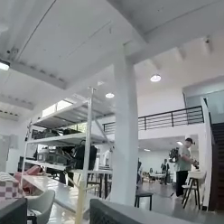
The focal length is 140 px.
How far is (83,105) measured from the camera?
173.3 cm

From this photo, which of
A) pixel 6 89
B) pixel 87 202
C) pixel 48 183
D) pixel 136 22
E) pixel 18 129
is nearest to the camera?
pixel 87 202

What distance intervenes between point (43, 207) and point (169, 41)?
8.001ft

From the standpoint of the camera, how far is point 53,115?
6.775 ft

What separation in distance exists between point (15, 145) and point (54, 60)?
152.20 inches

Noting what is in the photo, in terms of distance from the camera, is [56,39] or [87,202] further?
[56,39]

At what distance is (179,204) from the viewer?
2.787 metres

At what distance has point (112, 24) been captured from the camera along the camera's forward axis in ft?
5.906

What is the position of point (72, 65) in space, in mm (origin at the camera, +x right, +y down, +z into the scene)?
(-698, -905, 2519)

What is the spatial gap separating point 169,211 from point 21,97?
4.706 meters

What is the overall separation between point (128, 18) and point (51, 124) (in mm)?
2203

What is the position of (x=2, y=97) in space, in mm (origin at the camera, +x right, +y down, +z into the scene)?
(-3163, -552, 3185)

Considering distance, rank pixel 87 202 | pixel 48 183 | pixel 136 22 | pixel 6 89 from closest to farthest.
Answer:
pixel 87 202 < pixel 136 22 < pixel 48 183 < pixel 6 89

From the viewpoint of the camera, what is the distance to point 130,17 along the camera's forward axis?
1.697m

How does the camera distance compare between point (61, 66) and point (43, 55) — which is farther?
point (61, 66)

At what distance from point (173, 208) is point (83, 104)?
2.717 m

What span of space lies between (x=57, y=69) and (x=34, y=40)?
2.661 feet

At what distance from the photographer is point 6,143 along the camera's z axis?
13.016 ft

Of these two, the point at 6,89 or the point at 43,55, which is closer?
the point at 43,55

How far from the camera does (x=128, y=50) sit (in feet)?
6.824

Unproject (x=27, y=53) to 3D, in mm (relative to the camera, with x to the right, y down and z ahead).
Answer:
(-1381, -1095, 2031)

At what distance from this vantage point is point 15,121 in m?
4.424

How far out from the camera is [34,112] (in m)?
3.903
